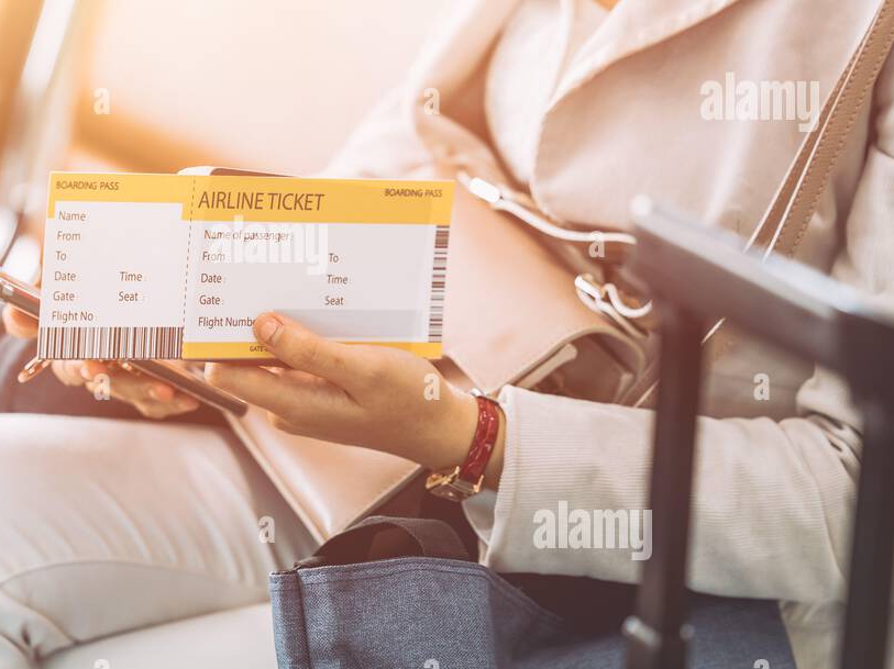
The maximum extent of the airline ticket near <240, 261> is roughly 7 in.
